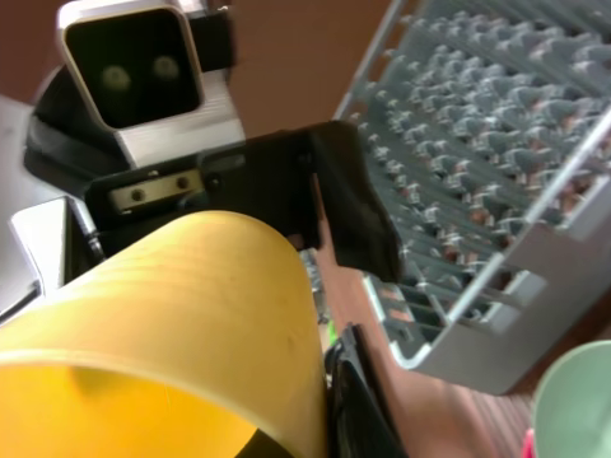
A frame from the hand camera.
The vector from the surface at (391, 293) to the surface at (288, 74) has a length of 511 mm.
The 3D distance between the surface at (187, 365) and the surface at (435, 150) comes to 522 mm.
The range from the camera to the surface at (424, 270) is 443 mm.
